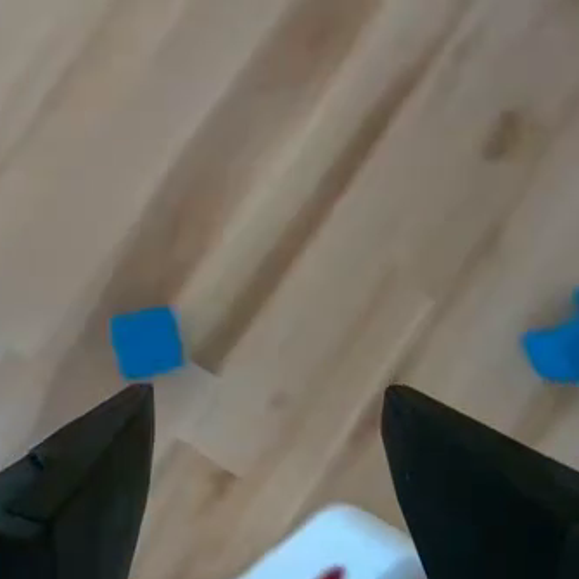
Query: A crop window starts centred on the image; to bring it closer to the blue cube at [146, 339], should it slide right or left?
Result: left
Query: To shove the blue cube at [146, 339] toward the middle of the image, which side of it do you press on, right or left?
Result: left
